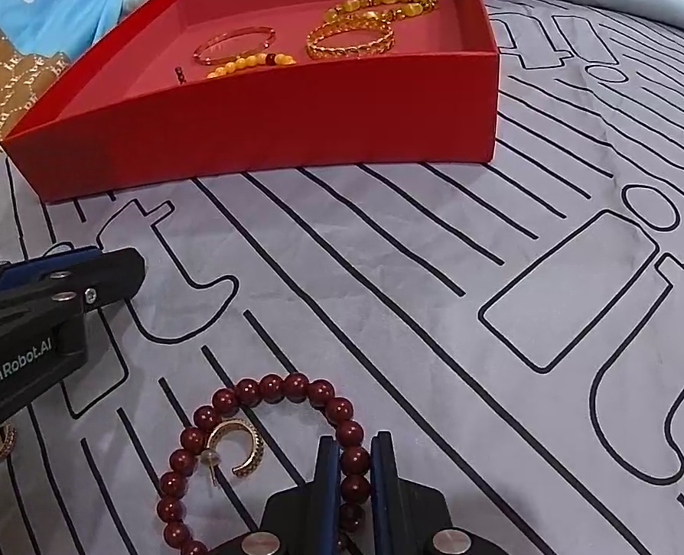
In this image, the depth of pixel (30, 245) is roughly 8.4 inches.
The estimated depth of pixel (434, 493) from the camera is 3.4 inches.
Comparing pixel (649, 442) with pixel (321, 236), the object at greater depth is pixel (321, 236).
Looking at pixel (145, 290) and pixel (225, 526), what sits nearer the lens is pixel (225, 526).
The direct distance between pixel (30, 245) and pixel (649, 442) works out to 11.0 inches.
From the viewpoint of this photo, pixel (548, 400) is 4.8 inches away.
